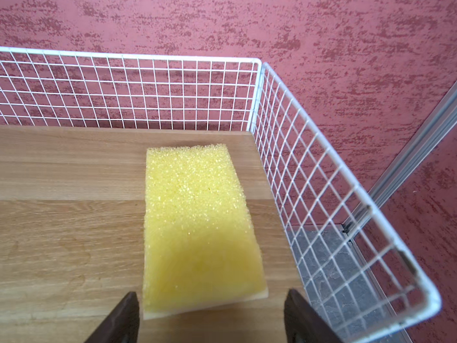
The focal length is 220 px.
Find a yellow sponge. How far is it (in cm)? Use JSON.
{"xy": [202, 269], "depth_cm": 11.7}
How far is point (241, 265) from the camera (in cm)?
11.9
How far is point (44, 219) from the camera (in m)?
0.154
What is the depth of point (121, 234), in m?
0.151
